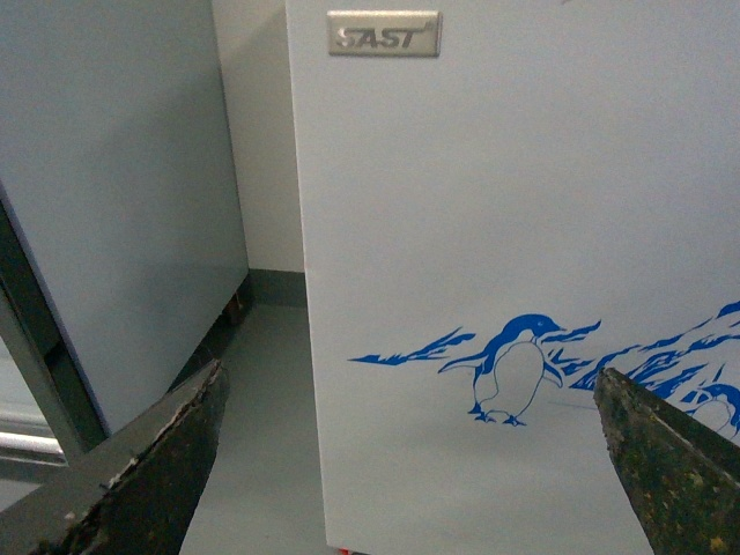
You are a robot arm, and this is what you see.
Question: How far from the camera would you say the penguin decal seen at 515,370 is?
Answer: 0.400 m, roughly.

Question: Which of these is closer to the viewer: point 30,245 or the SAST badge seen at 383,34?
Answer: The SAST badge seen at 383,34 is the nearer one.

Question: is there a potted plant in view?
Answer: no, there isn't

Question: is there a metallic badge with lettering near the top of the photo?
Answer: yes, there is

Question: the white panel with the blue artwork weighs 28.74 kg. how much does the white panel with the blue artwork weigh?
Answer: it weighs 28.74 kg.

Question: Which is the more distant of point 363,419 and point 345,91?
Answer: That would be point 363,419.

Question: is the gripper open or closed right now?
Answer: the gripper is open.

